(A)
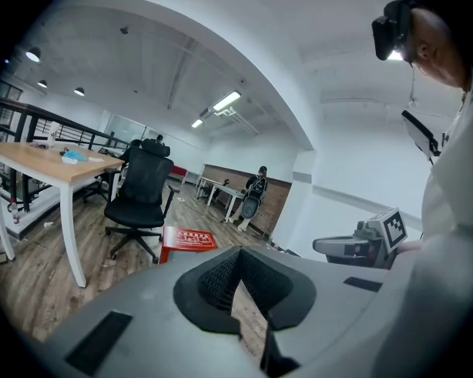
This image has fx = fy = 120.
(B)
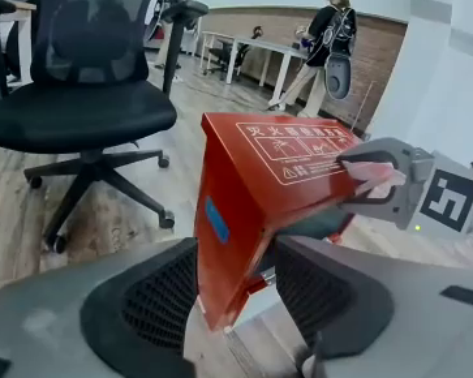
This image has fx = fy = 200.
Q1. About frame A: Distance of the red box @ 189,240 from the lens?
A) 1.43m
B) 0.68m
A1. B

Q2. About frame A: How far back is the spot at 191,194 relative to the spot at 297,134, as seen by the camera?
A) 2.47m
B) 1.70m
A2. A

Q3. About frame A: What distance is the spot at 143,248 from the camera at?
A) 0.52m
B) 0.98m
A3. B

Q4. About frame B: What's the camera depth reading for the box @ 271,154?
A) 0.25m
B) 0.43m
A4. A

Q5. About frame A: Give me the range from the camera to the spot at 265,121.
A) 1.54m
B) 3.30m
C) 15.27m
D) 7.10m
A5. B

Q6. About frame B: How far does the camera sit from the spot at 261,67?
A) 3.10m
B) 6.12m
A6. A

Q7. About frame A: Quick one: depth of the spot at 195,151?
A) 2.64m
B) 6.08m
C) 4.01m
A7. B

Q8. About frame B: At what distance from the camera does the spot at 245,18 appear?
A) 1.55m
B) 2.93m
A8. B

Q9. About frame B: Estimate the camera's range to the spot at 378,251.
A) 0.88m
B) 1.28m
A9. A

